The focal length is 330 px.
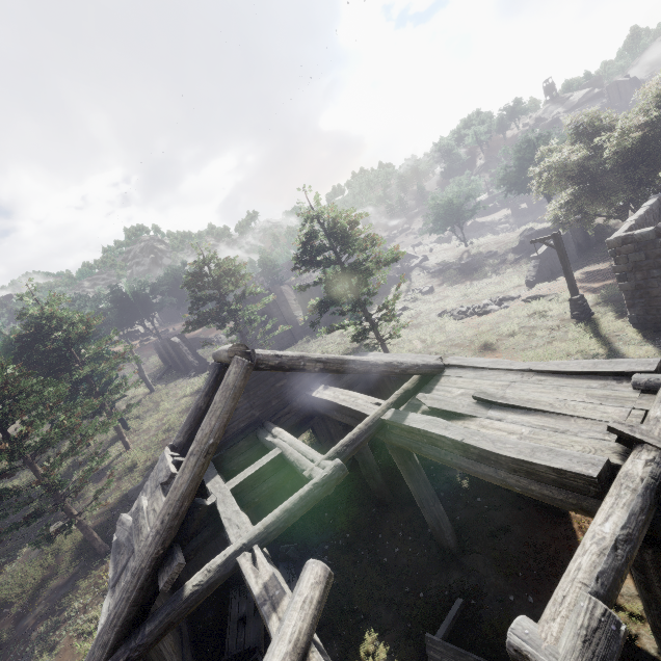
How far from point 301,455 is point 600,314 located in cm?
1782

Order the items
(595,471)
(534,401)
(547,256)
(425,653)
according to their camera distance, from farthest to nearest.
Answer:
1. (547,256)
2. (425,653)
3. (534,401)
4. (595,471)

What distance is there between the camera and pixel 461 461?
20.2ft

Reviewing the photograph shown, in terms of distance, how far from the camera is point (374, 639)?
7834 mm

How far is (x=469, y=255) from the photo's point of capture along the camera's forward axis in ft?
151

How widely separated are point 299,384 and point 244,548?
20.7 feet

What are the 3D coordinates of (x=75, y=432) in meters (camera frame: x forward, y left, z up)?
(13.04, 10.02, -4.02)

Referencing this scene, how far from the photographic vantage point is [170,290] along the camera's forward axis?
69.3 m

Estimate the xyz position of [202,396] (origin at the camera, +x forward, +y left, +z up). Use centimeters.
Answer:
(1032, 399, -205)

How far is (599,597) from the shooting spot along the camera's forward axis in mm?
3206

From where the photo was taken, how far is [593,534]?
11.9ft

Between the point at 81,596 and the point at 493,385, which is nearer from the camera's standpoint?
the point at 493,385

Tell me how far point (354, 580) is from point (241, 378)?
726 cm

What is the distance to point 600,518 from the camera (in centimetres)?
375

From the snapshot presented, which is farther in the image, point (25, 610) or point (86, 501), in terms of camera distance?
point (86, 501)

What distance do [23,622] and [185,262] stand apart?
6858 cm

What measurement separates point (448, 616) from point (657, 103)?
30.2 meters

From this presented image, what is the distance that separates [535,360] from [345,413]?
32.4 feet

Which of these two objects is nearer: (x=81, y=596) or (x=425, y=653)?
(x=425, y=653)

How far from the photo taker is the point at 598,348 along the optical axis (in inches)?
569

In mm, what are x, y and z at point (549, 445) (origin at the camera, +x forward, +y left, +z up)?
(5115, -3360, -1767)

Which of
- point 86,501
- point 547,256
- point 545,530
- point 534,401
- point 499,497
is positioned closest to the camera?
point 534,401

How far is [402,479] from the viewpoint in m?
11.8
